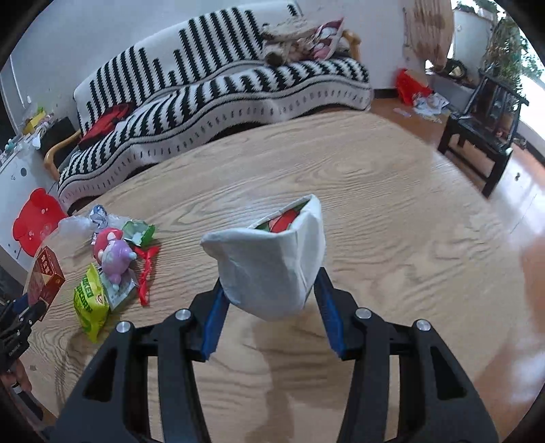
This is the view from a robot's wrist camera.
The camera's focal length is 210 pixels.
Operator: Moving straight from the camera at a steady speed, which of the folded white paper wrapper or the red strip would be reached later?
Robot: the red strip
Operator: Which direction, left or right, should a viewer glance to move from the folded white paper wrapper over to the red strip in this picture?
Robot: left
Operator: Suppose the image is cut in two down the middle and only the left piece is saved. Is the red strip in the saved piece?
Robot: yes
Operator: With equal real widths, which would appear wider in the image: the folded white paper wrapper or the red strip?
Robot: the folded white paper wrapper
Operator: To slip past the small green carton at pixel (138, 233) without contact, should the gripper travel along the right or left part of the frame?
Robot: right
